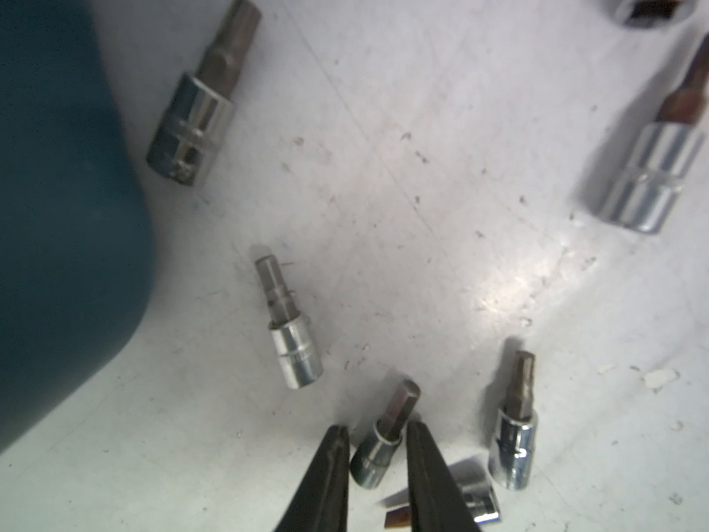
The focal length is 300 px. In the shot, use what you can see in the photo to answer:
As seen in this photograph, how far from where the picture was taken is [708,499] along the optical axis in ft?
0.302

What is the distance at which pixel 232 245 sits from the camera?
0.076 meters

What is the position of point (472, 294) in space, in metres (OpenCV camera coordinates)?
(0.030, 0.007, 0.075)

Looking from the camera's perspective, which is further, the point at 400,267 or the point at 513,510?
the point at 513,510

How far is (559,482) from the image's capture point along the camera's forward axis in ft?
0.307

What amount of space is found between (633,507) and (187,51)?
17.5cm

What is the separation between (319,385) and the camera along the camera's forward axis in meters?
0.087

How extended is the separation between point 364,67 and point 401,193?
25 millimetres

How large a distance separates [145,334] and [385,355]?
0.068 meters

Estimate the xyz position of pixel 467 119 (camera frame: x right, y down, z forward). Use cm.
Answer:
(2.4, -2.9, 6.3)

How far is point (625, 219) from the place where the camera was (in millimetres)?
61

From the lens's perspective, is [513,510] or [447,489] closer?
[447,489]

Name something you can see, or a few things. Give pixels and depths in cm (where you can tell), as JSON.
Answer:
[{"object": "storage box", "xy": [20, 230]}, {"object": "desktop", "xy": [457, 208], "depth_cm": 6.9}]

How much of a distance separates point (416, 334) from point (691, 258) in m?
0.067

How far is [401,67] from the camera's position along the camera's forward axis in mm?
61

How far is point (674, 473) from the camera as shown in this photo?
9.0cm

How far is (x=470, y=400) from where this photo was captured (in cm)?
8.6
